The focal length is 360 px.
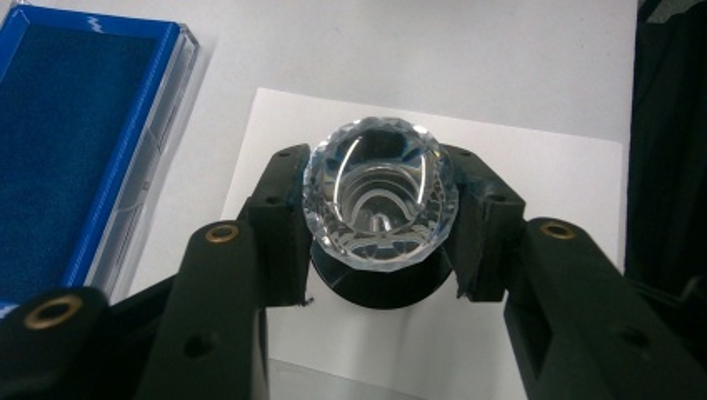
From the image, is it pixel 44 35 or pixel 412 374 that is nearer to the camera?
pixel 412 374

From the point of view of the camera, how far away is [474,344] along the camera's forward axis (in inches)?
4.93

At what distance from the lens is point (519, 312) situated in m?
0.075

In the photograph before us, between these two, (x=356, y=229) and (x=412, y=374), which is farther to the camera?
(x=412, y=374)

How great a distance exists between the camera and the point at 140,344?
6.3cm

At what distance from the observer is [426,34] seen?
0.521ft

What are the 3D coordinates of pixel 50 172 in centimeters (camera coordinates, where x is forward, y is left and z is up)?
(14.4, 12.2, 1.1)

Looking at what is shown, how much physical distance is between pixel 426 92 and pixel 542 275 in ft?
0.343

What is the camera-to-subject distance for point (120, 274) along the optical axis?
14.4cm

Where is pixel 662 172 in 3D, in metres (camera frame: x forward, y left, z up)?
(0.190, -0.163, 0.015)

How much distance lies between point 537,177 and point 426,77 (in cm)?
6.1

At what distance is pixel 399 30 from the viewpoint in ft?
0.528

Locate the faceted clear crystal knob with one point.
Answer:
(379, 195)

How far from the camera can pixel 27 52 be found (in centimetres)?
16.1

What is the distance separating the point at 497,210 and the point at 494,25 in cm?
11.6

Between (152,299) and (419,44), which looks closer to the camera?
(152,299)

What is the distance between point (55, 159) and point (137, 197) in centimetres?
3.6

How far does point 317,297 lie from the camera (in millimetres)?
135
